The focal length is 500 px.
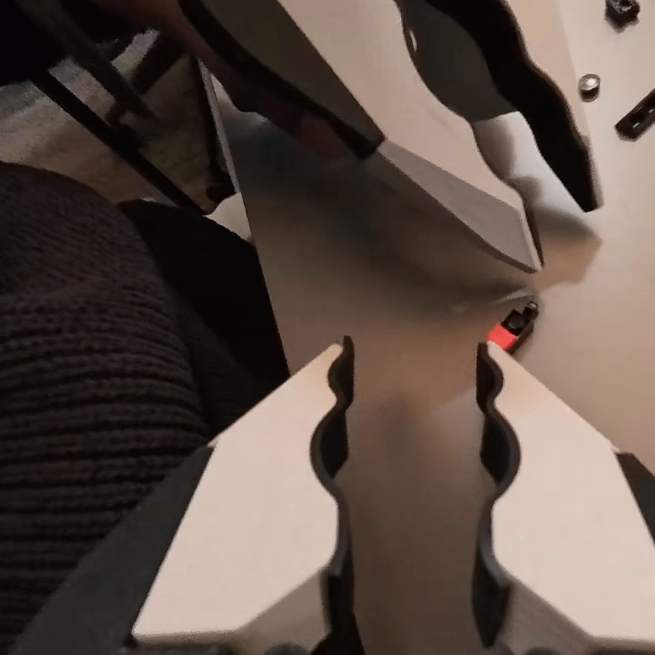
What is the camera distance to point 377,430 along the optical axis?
0.557 ft

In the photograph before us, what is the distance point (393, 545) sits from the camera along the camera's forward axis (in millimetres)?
152

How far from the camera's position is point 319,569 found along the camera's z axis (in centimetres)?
6.8

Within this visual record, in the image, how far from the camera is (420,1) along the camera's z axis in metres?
0.160

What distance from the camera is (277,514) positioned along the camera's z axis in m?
0.079

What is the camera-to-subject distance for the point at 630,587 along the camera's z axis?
0.058 meters
